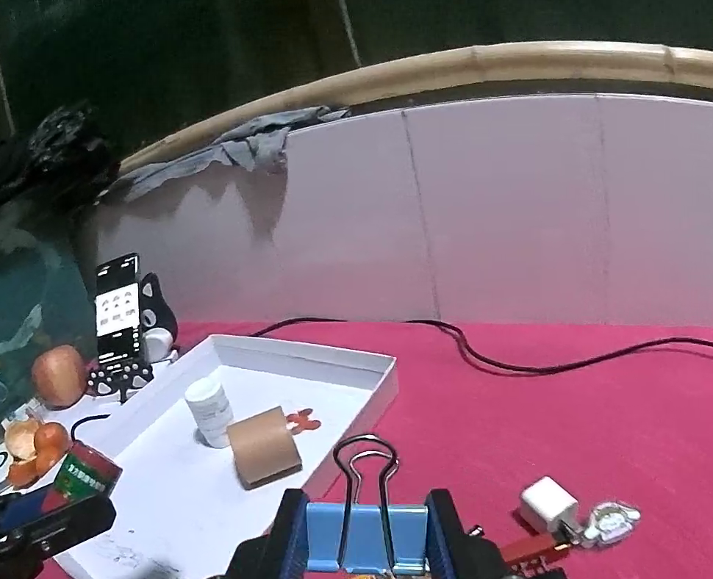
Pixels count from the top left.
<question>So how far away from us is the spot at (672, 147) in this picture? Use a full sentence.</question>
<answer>The spot at (672, 147) has a depth from the camera of 351 millimetres.</answer>
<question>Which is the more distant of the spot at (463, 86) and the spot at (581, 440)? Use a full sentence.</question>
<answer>Of the spot at (463, 86) and the spot at (581, 440), the camera is farther from the spot at (463, 86).</answer>
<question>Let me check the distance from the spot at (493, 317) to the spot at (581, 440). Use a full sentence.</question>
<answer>A straight line from the spot at (493, 317) to the spot at (581, 440) would be 211 millimetres long.</answer>
